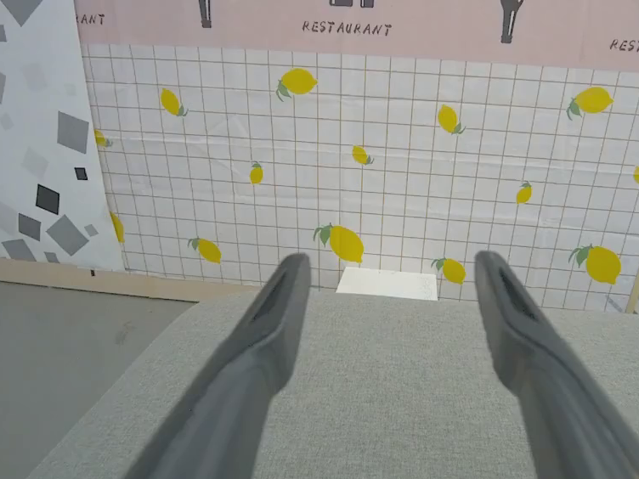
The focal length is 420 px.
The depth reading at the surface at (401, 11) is 783 mm.
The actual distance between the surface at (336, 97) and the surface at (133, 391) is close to 690 mm.
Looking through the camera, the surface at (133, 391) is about 361 mm away.
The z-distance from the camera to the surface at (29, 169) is 1107 mm.
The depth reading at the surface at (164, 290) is 1180 mm.
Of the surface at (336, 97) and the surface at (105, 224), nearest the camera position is the surface at (336, 97).
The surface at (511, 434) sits 279 mm from the camera.
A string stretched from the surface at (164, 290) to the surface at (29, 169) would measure 438 mm.
